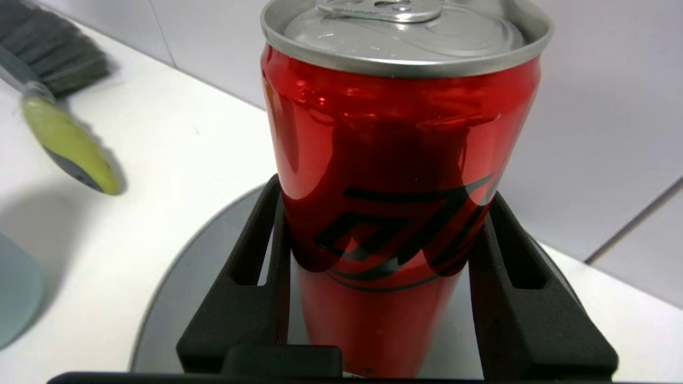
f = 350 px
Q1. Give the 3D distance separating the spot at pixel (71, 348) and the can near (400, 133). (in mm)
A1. 233mm.

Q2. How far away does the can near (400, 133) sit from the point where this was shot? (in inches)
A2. 2.9in.

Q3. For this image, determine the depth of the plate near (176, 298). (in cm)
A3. 21.5cm.

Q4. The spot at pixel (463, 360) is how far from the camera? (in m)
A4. 0.196m.

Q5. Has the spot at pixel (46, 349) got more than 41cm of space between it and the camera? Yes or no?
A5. No.

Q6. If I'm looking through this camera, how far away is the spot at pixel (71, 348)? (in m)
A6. 0.199m.

